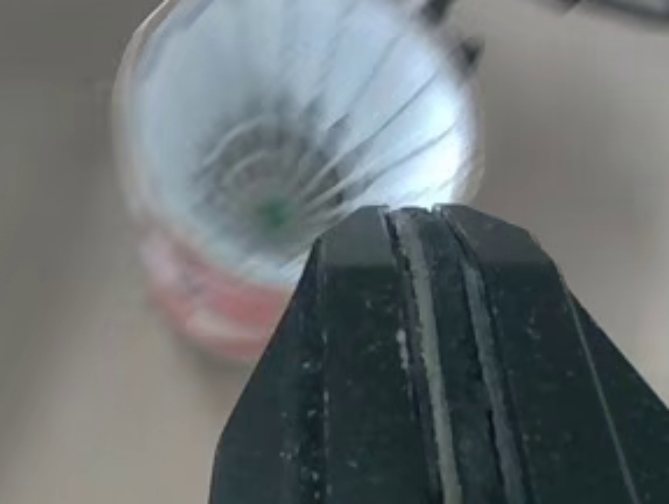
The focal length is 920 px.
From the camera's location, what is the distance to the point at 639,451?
0.064 metres

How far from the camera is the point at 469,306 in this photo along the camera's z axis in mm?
71

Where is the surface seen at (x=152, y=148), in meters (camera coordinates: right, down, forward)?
(-0.038, -0.022, 0.191)

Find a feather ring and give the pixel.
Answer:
(297, 117)

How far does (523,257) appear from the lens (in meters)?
0.076

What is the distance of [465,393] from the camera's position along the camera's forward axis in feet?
0.213

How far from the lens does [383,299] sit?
2.76 inches

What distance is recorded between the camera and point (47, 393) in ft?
0.966

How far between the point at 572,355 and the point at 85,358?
253 millimetres

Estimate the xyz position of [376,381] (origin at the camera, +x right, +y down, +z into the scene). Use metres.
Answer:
(0.003, 0.009, 0.065)

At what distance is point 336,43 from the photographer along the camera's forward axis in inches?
8.09

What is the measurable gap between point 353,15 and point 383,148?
0.031 m

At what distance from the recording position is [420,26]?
201 millimetres
